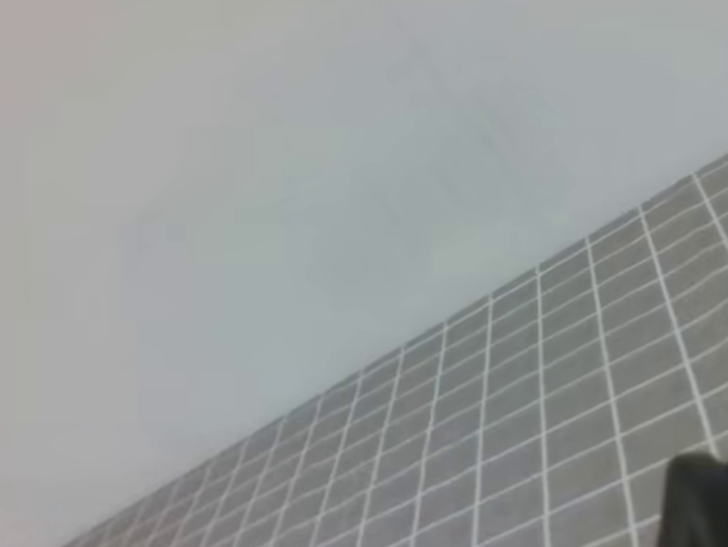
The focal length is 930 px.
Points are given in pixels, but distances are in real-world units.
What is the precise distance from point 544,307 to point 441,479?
7.08 inches

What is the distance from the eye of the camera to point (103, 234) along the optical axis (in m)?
0.839

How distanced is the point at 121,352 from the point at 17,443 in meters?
0.168

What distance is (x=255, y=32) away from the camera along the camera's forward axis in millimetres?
752

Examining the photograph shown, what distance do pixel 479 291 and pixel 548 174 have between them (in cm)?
12.1

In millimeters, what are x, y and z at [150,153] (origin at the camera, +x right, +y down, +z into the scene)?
(-182, -102, 802)

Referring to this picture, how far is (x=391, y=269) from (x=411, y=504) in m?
0.274

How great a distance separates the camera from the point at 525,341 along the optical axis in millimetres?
690

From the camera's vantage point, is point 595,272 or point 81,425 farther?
point 81,425

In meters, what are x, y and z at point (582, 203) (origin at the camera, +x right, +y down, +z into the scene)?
(0.182, -0.058, 0.780)

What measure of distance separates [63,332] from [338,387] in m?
0.269

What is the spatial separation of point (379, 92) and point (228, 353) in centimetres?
29.0

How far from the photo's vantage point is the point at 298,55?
0.756m

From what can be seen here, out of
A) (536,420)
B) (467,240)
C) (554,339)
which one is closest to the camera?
(536,420)

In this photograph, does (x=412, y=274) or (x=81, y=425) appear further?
(x=81, y=425)

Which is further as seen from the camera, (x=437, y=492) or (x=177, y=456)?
(x=177, y=456)

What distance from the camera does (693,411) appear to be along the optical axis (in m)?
0.495

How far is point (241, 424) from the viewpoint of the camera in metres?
0.912

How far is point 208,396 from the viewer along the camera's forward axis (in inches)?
35.65

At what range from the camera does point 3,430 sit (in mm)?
944

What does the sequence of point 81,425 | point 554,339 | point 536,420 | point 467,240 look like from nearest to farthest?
point 536,420 → point 554,339 → point 467,240 → point 81,425

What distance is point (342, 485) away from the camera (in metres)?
0.687

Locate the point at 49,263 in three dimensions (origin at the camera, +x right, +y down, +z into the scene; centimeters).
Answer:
(-28.8, -0.9, 85.6)
